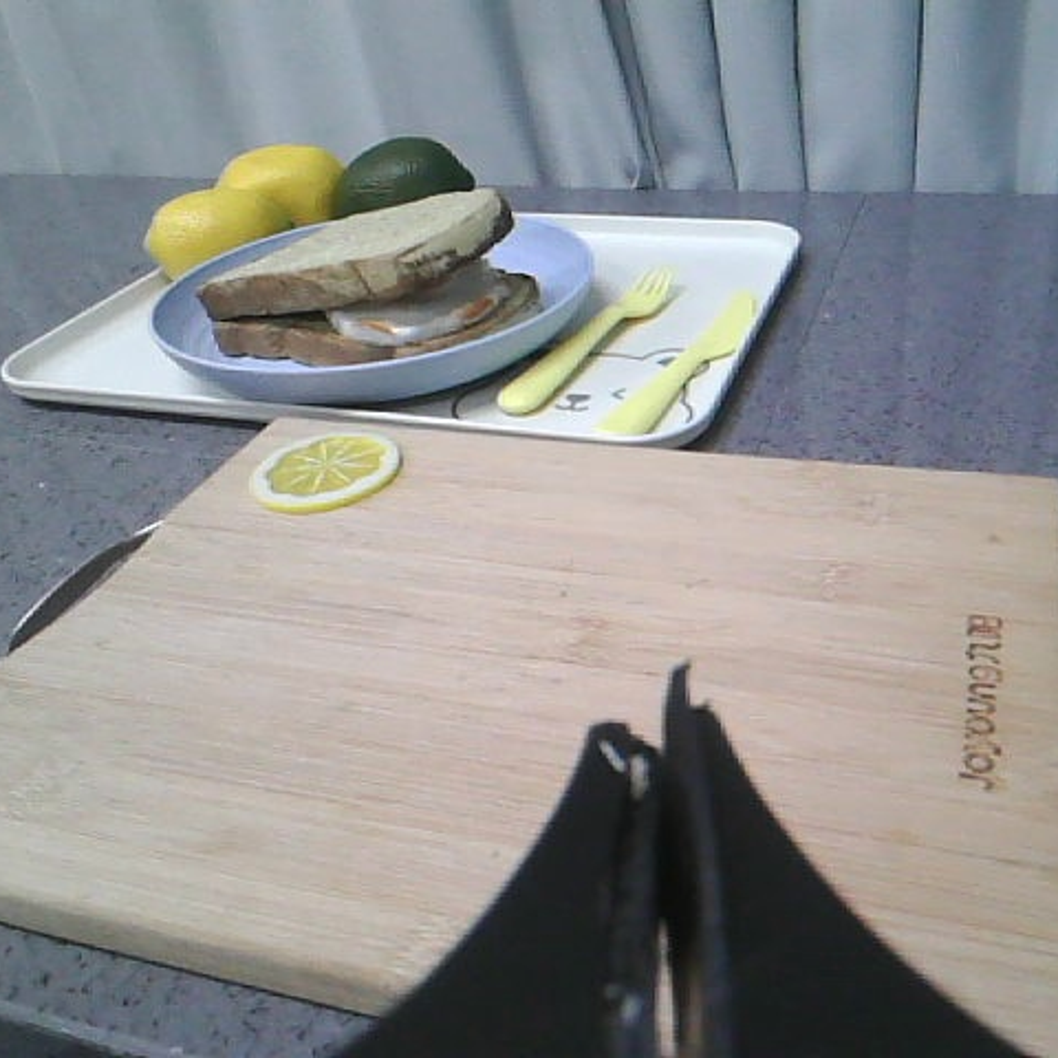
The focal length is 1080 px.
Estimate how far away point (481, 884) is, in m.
0.27
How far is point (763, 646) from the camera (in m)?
0.33
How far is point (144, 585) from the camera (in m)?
0.39
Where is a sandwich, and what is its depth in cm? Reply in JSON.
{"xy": [382, 285], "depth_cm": 48.8}
